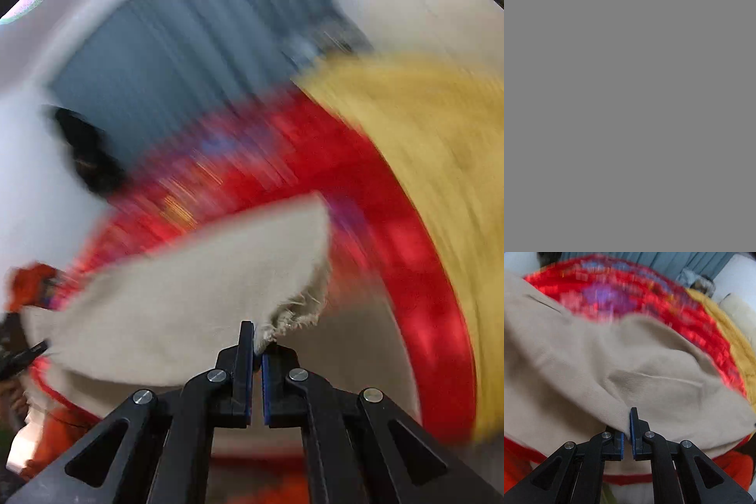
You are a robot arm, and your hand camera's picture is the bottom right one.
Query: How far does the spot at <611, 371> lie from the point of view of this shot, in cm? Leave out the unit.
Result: 13.8
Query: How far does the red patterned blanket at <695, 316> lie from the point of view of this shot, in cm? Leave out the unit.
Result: 50.5
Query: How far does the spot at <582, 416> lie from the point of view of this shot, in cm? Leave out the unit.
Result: 12.0
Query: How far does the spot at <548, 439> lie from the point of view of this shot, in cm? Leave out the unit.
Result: 9.6
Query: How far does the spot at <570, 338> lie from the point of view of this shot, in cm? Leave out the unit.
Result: 14.9
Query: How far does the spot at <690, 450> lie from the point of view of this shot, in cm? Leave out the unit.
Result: 6.0
